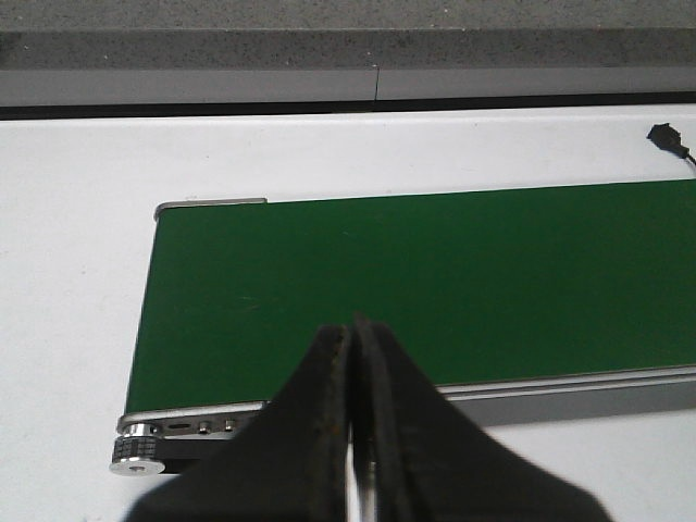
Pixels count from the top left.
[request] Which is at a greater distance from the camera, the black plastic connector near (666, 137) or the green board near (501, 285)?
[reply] the black plastic connector
